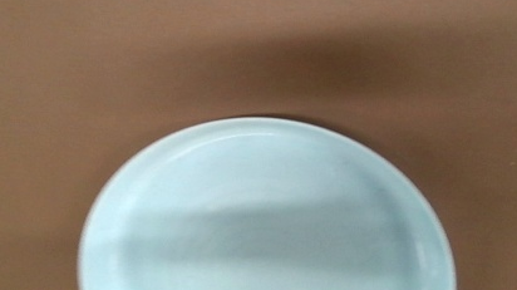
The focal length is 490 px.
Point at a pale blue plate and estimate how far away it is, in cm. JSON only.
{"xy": [250, 246], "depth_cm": 24.9}
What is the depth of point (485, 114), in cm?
21.9
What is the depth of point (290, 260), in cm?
24.9
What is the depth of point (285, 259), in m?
0.25
